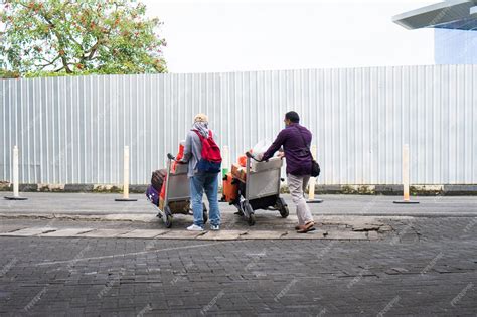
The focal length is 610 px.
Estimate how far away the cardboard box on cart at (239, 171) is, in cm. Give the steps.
Opposite edges: (231, 164), (244, 181)
Physical span ≈ 35.0 cm
Span in pixels = √((244 − 231)² + (181 − 164)²) = 21 px
Depth = focal length × physical span / span in pixels = 610 × 35.0 / 21 = 1016.7 cm
